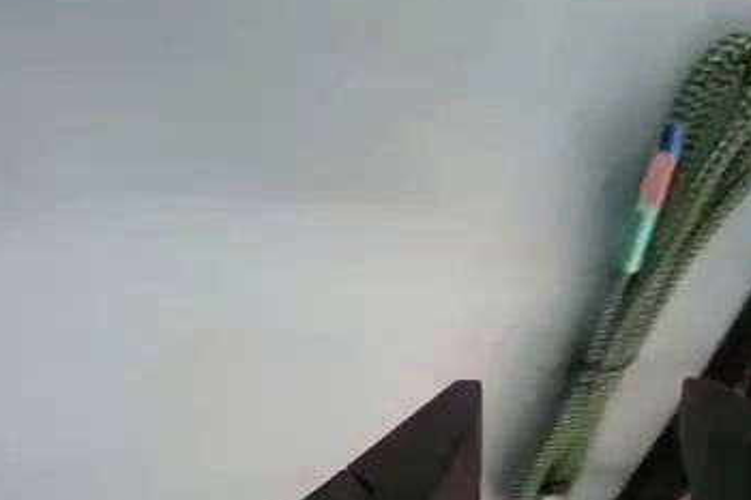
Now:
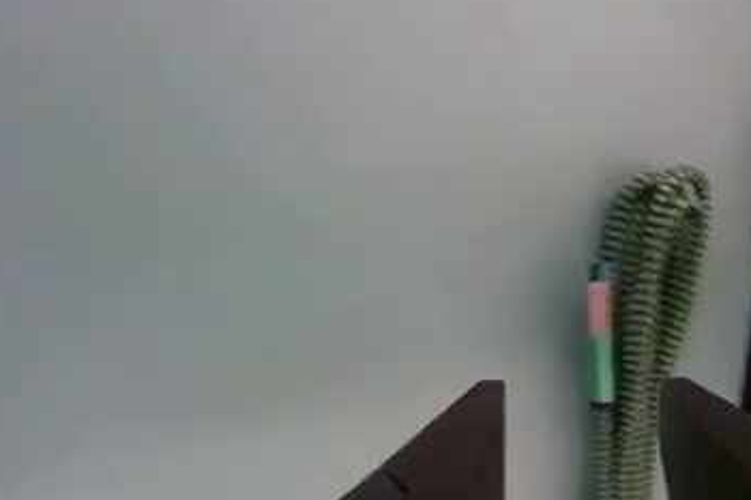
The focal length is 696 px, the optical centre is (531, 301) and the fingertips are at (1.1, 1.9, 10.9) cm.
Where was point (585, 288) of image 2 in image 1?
[650, 157]
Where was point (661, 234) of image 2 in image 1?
out of view
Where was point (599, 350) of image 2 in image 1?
[641, 224]
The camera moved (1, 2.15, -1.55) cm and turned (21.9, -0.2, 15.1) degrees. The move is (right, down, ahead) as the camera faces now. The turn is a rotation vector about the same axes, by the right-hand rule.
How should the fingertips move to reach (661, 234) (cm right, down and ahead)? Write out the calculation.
Same point in image 1: out of view, so can't triangulate
Estimated depth ≈ 16.4 cm
Right of the camera = (x − centre x) × depth ÷ focal length = (661 − 531) × 16.4 ÷ 696 = 3.1 cm
Down from the camera = (y − centre y) × depth ÷ focal length = (234 − 301) × 16.4 ÷ 696 = -1.6 cm
Offset = (right, down, depth) − fingertips = (3.1, -1.6, 16.4) − (1.1, 1.9, 10.9) = (2.0, -3.5, 5.5) cm
Between the fingers? no
